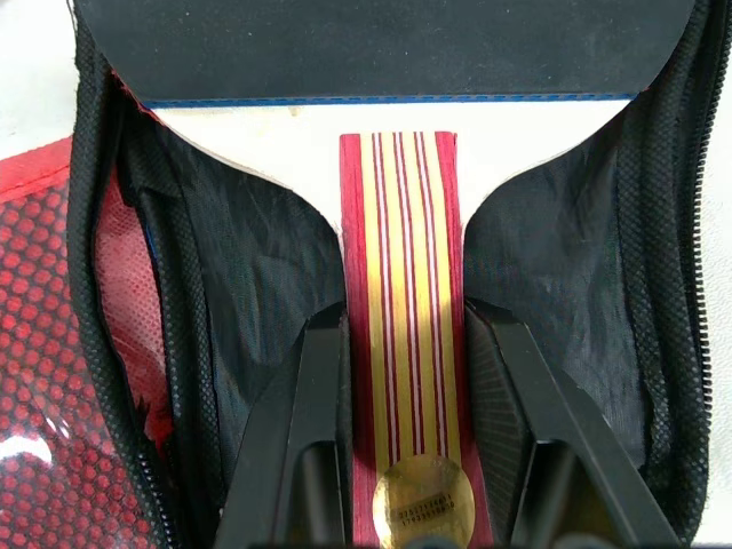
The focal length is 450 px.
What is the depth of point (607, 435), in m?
0.061
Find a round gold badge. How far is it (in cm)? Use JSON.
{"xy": [423, 496], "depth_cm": 8.2}
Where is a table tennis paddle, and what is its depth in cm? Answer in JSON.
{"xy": [392, 113], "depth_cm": 10.0}
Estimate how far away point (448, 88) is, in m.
0.101
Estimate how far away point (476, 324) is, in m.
0.083
